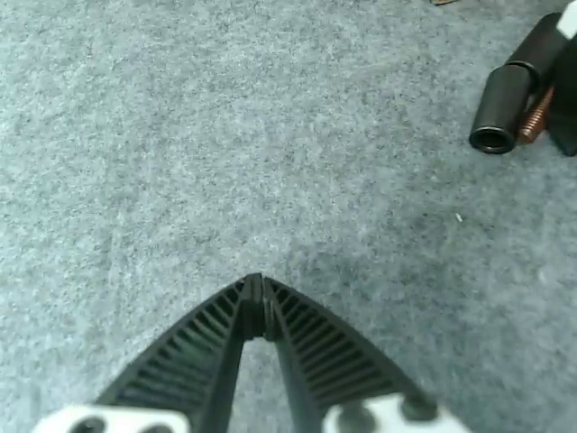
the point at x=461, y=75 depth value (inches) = 8
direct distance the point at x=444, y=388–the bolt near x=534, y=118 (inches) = 5
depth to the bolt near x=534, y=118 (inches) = 7
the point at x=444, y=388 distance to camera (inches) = 6
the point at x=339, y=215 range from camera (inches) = 7
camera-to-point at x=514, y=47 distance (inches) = 8
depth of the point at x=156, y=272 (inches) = 7
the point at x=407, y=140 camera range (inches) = 7
